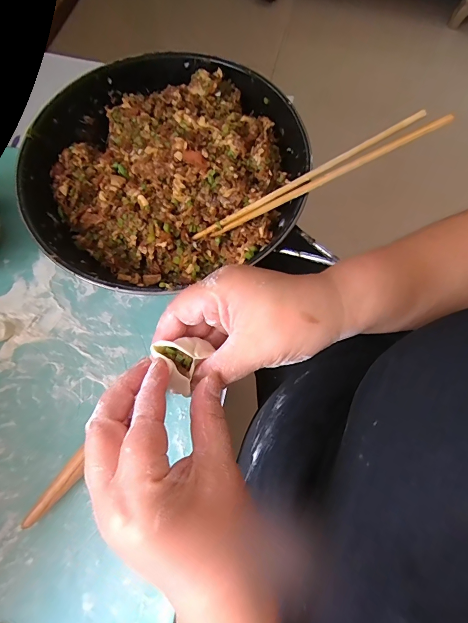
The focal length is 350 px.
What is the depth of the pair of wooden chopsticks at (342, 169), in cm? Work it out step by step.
Opposite edges: (192, 240), (446, 115)
Actual size ≈ 28.8 cm
Size in the image = √((446 - 192)² + (240 - 115)²) = 283 px
Distance = focal length · actual size / size in the image = 350 · 28.8 / 283 = 35.6 cm
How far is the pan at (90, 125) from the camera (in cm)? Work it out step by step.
Opposite edges: (16, 168), (310, 168)
Actual size ≈ 34.0 cm
Size in the image = 310 - 16 = 294 px
Distance = focal length · actual size / size in the image = 350 · 34.0 / 294 = 40.5 cm
